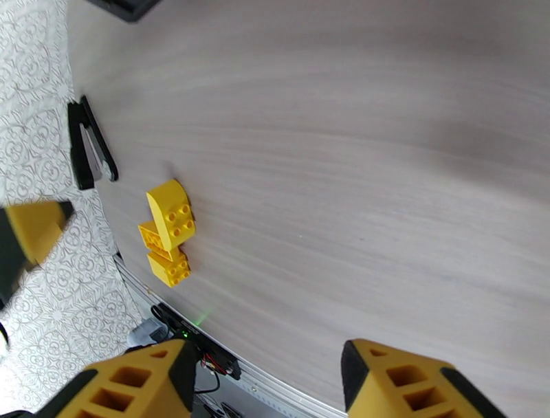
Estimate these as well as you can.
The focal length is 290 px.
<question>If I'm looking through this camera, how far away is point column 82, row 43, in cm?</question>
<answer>29.4</answer>
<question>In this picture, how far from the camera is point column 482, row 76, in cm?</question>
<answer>8.4</answer>
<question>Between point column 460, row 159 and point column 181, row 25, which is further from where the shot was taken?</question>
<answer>point column 181, row 25</answer>
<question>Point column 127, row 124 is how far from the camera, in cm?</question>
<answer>28.3</answer>
